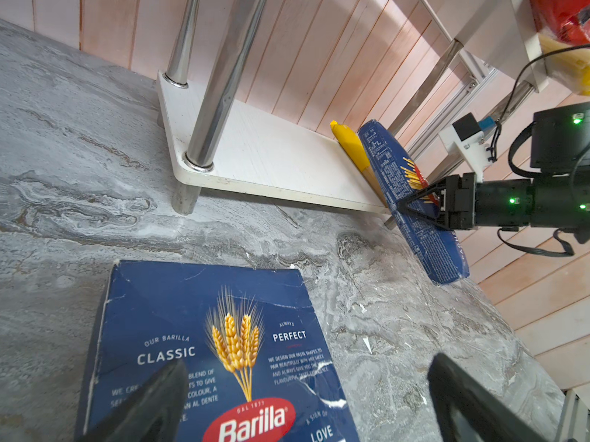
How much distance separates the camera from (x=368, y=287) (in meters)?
0.384

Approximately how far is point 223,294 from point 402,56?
724 mm

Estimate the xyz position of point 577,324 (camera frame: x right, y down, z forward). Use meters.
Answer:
(0.685, 0.234, 0.558)

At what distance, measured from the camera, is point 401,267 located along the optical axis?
0.487 m

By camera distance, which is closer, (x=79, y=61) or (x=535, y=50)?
(x=535, y=50)

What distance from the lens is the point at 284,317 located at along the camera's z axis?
7.33 inches

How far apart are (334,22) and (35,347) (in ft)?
2.111

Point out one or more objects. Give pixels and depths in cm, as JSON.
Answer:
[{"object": "wide pasta box", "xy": [209, 325], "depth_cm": 15.6}]

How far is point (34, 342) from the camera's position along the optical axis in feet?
0.539

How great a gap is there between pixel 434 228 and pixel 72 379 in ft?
1.277

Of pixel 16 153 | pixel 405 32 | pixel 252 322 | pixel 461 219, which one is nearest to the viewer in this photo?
pixel 252 322

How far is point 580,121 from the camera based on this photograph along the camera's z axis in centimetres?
23.5

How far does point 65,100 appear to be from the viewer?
313 mm

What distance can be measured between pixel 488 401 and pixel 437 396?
0.076 feet

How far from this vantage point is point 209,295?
6.62 inches

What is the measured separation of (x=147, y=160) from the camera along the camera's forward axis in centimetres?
31.8

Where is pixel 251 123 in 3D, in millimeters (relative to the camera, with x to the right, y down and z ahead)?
(-66, -139, 388)

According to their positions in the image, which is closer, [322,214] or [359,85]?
[322,214]
